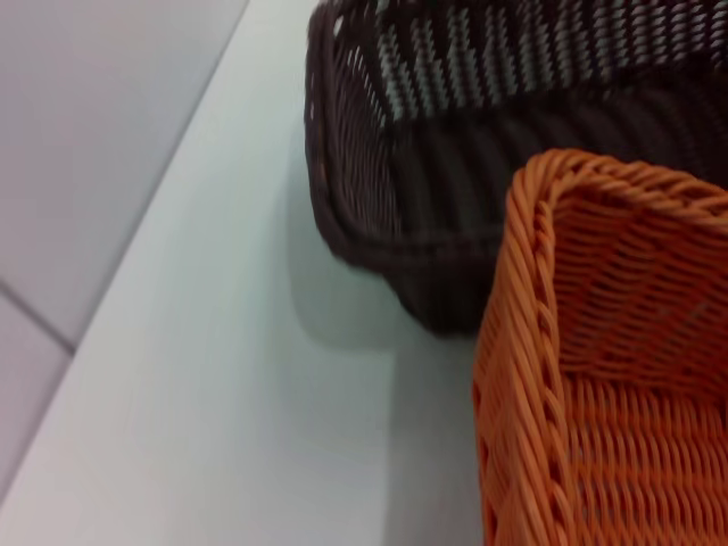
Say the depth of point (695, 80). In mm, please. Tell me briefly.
The distance from the camera to point (695, 80) is 466 mm.
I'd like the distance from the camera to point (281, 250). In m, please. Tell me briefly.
From where the picture was taken, point (281, 250) is about 0.434 m away.
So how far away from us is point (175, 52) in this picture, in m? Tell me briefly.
Point (175, 52) sits 0.499 m from the camera.
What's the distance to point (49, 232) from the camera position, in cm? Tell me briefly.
Measured from the camera, point (49, 232) is 39.0 cm away.
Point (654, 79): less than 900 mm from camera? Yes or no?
yes
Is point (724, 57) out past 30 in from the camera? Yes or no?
no
